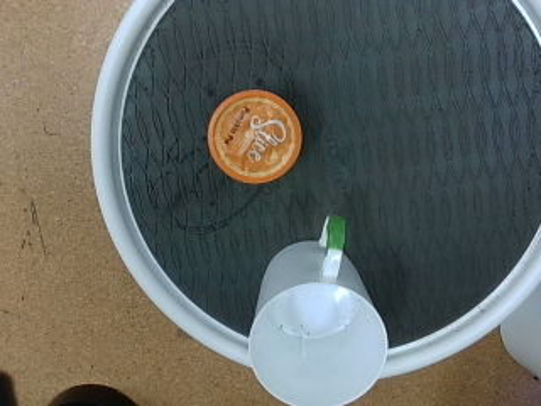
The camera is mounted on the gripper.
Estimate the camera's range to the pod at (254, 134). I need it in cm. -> 28.0 centimetres
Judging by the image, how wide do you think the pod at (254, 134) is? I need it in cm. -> 5.0 centimetres
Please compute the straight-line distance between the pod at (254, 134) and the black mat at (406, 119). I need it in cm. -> 10.1 centimetres
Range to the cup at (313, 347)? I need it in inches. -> 13.1 inches
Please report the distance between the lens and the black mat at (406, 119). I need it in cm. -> 31.8 centimetres
